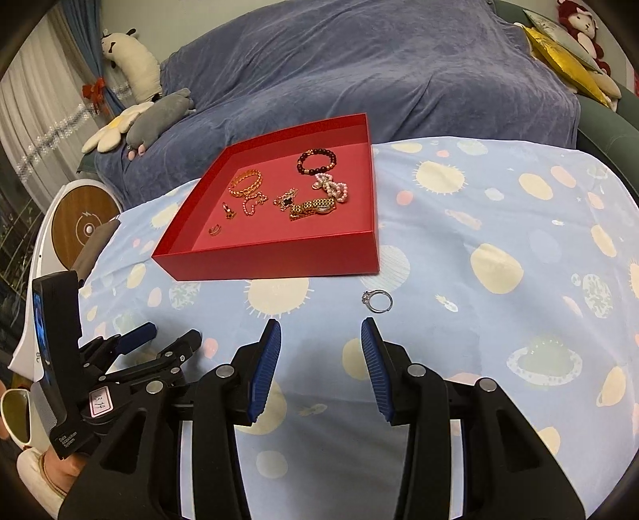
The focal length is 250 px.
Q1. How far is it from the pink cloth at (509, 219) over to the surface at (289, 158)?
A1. I can't tell, because I don't see any pink cloth.

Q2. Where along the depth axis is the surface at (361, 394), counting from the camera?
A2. About 14.7 cm.

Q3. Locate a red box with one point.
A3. (279, 264)

